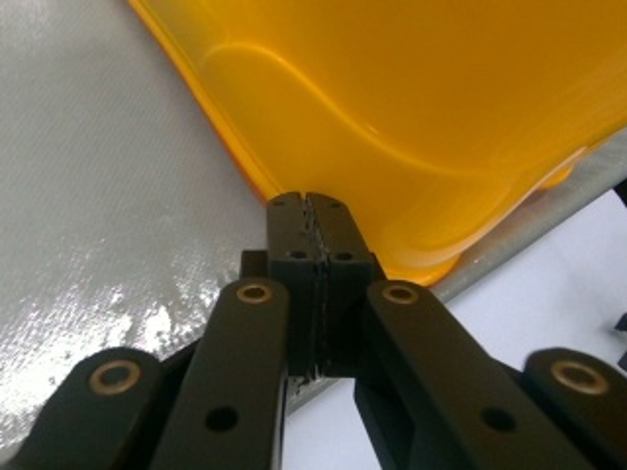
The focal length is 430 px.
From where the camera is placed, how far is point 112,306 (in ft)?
0.860

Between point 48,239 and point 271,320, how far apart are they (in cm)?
25.0

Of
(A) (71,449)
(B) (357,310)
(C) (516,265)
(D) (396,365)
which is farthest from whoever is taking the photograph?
(C) (516,265)

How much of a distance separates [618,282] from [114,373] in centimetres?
52.3

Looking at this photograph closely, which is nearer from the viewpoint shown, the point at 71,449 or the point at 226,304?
the point at 71,449

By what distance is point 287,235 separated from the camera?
96mm

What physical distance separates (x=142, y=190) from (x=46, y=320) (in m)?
0.105

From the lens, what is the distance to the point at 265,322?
2.73 inches

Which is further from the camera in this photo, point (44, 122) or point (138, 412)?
point (44, 122)

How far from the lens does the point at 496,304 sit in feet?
1.271

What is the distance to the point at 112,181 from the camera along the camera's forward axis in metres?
0.287

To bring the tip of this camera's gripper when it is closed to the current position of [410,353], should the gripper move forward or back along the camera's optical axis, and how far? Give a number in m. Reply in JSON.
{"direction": "back", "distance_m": 0.044}

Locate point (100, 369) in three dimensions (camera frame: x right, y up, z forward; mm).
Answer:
(-31, -19, 59)

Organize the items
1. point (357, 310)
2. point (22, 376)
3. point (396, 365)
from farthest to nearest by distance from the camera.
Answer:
point (22, 376), point (357, 310), point (396, 365)

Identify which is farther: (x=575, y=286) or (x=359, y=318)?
(x=575, y=286)

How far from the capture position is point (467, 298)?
1.238 ft

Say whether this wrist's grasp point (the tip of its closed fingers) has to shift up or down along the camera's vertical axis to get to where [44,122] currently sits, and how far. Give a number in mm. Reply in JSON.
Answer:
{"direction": "up", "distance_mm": 74}

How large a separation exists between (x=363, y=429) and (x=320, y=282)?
252 mm

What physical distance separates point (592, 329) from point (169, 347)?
387mm

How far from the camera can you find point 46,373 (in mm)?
235

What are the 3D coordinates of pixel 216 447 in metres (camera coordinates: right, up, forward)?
(-0.011, -0.024, 0.046)

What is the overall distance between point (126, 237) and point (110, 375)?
0.241m

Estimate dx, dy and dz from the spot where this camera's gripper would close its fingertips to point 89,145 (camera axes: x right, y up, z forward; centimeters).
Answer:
(-15.4, 5.9, 18.0)

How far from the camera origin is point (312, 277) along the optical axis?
8.7 centimetres

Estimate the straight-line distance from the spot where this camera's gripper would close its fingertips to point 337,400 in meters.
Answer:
0.230

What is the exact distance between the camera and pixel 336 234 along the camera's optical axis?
0.098m

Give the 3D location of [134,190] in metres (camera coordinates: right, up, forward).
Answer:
(-0.127, 0.031, 0.291)
